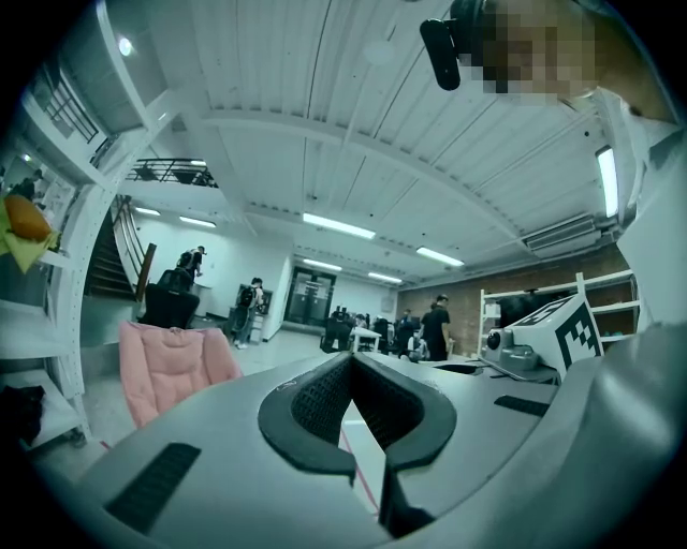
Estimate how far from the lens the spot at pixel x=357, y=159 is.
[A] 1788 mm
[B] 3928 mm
[A] 1788 mm
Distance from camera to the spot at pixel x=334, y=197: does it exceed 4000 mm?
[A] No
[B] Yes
[A] No
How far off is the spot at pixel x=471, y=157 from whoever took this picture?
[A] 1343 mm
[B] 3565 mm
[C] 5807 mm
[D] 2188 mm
[A] 1343 mm
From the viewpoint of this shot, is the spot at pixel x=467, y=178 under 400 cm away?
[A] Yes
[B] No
[A] Yes
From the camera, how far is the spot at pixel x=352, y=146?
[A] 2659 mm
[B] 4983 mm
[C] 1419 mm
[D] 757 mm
[C] 1419 mm
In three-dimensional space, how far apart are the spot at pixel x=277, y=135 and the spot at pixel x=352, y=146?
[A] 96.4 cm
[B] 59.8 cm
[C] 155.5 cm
[A] 96.4 cm
